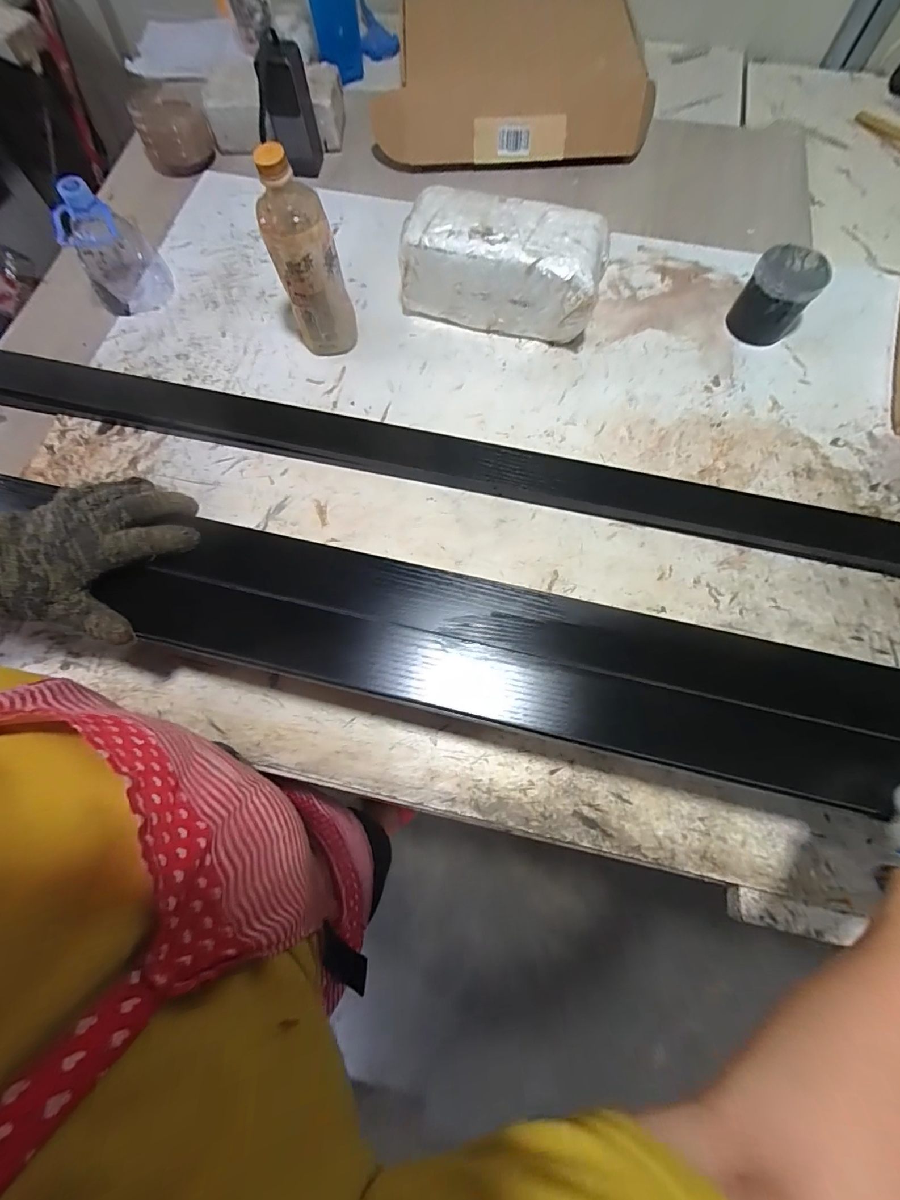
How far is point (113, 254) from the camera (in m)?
0.53
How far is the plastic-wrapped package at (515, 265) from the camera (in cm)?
55.6
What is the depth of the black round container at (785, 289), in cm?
56.7
